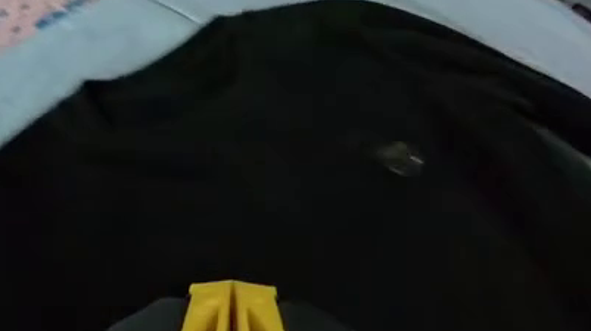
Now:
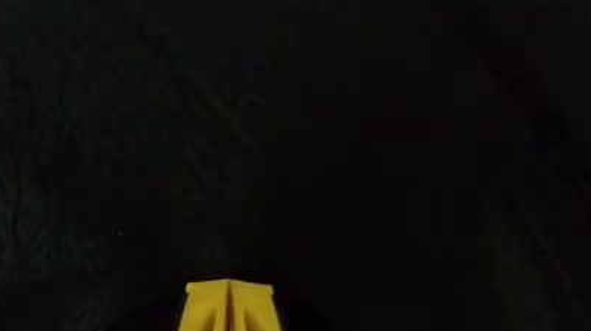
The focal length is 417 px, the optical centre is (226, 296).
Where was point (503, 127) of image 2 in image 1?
out of view
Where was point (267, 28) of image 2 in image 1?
[431, 264]
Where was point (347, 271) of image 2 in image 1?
out of view
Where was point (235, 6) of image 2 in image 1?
[403, 241]
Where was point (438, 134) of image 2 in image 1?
out of view
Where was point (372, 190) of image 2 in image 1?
out of view
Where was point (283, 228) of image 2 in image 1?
out of view
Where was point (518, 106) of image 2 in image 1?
out of view
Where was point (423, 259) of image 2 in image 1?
out of view
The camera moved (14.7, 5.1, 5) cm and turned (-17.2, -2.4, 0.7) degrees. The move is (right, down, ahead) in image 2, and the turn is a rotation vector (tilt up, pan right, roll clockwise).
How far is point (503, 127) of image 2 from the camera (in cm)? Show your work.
In image 1: out of view, so can't triangulate
Depth ≈ 20.4 cm
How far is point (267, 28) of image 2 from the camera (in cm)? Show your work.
In image 1: (431, 264)
Lens distortion: too large to triangulate
Depth ≈ 22.6 cm
